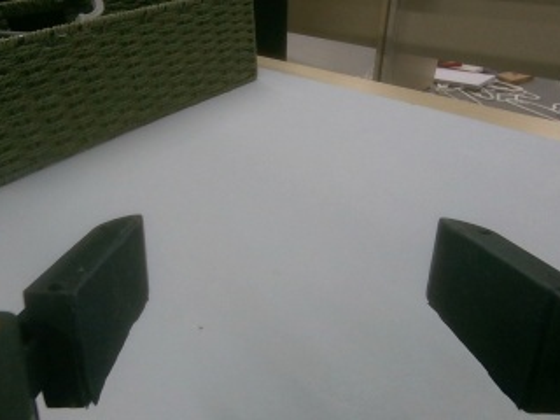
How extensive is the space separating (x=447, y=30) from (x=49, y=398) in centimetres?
175.5

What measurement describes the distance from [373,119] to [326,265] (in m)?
0.228

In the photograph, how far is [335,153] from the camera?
374mm

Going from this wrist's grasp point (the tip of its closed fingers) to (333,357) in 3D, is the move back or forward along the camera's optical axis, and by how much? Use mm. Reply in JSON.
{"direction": "forward", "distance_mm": 95}

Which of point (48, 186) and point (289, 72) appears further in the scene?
point (289, 72)

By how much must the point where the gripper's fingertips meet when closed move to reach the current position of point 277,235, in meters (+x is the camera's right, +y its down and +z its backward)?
(-0.003, 0.012, -0.171)

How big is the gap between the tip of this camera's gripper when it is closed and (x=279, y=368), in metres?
0.119

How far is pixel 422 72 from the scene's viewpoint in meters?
2.047

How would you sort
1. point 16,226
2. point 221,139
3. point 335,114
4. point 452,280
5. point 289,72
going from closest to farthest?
1. point 452,280
2. point 16,226
3. point 221,139
4. point 335,114
5. point 289,72

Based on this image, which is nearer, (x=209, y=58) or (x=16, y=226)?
(x=16, y=226)

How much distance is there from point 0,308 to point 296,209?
21.7cm

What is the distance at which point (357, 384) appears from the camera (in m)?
0.196

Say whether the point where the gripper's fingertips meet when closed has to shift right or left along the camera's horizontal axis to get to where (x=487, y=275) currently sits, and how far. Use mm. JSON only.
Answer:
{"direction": "right", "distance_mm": 43}

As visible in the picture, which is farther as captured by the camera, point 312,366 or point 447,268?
point 312,366

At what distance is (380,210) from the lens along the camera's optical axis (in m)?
0.304

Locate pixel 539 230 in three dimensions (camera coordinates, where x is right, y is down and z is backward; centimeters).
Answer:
(18.5, 1.4, -28.3)

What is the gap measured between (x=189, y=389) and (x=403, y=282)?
5.66 inches

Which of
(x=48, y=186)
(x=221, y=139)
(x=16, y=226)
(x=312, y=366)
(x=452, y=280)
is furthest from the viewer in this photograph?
(x=221, y=139)

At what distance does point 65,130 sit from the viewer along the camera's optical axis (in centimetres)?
36.9

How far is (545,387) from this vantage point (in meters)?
0.073

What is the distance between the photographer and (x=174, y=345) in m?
0.213

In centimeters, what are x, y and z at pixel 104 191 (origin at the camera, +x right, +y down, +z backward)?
(-15.9, -1.7, -33.3)

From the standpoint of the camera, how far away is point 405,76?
193.0cm

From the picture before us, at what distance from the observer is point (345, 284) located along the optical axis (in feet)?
0.809

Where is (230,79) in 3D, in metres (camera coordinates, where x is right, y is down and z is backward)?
(-0.068, -0.175, -0.507)

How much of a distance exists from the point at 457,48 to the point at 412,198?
4.825ft

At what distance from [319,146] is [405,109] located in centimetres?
13.1
